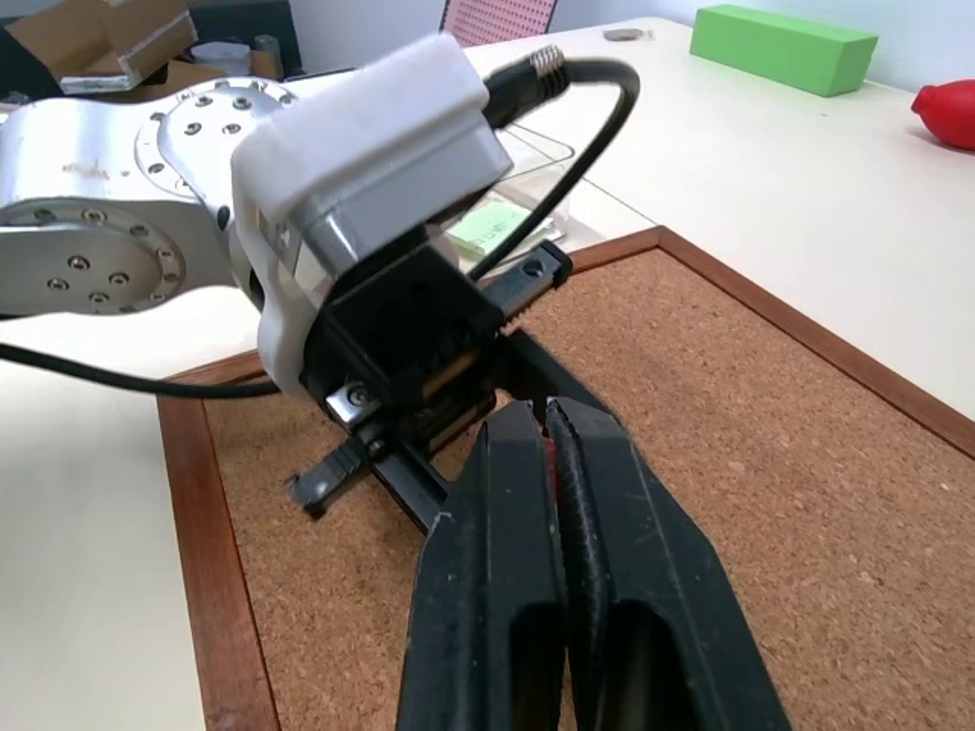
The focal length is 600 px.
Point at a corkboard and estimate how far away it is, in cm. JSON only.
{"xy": [834, 506], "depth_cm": 20.9}
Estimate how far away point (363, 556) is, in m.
0.198
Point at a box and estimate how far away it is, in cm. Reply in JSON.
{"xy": [820, 60], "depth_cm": 57.0}
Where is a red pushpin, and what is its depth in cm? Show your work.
Position in the image: (946, 107)
Edge pixels: (943, 86), (943, 140)
Span in pixels = 140 - 86 = 54 px
Physical span ≈ 4.1 cm
Depth = focal length * physical span / span in pixels = 600 * 4.1 / 54 = 45.6 cm
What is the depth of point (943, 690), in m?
0.164
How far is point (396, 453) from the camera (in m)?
0.152
